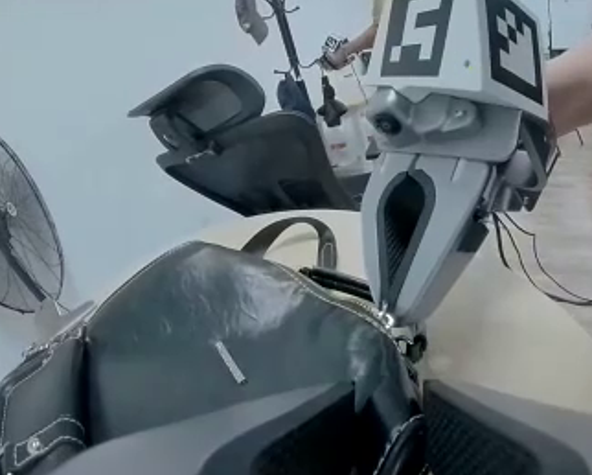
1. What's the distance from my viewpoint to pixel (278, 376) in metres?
Pixel (278, 376) sits about 0.15 meters away.
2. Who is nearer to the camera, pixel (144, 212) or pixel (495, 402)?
I'd say pixel (495, 402).
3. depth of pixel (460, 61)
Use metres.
Around 0.10 meters.
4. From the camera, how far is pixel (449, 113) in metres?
About 0.13 meters from the camera.
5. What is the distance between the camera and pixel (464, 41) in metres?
0.09 meters from the camera.
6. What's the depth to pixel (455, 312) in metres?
0.20 meters, roughly.
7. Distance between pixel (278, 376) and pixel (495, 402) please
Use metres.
About 0.11 meters.
